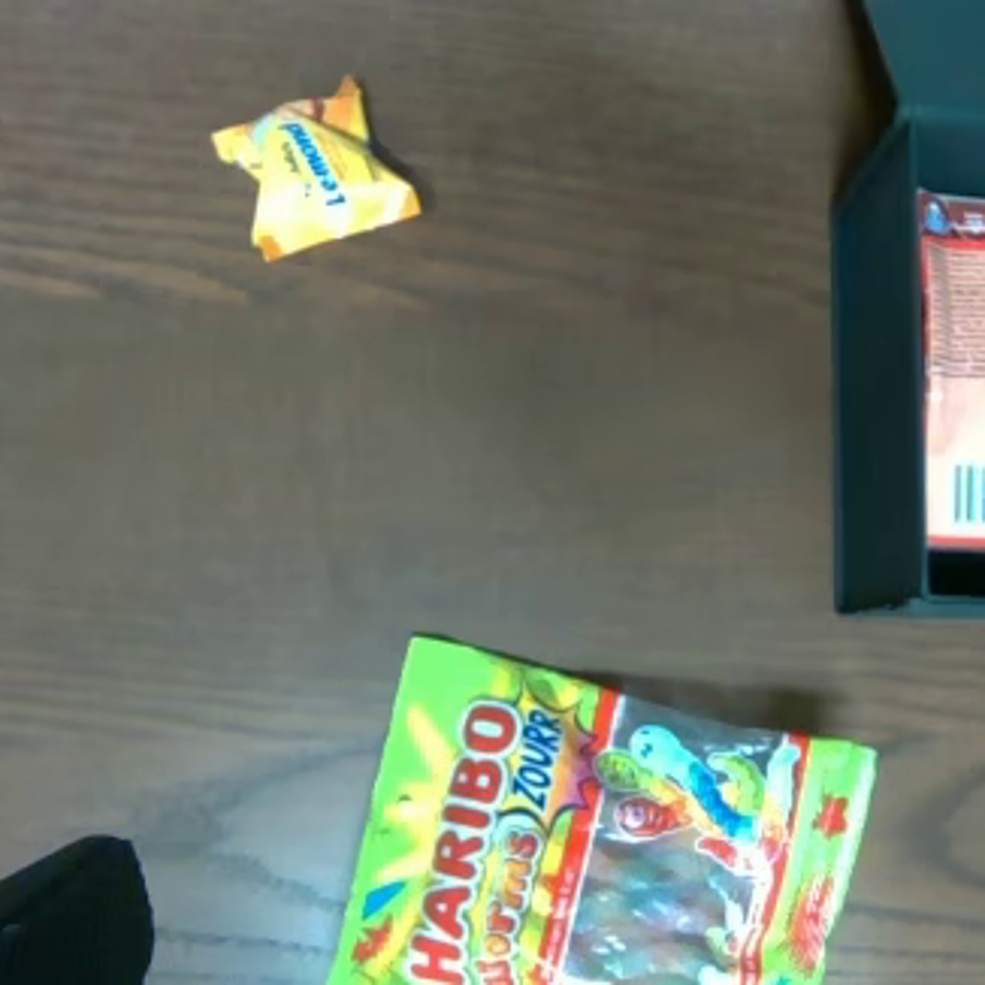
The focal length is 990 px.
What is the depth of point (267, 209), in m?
0.39
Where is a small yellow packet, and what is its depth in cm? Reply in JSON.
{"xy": [336, 194], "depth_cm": 38.0}
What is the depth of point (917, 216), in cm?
35.5
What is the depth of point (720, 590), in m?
0.41
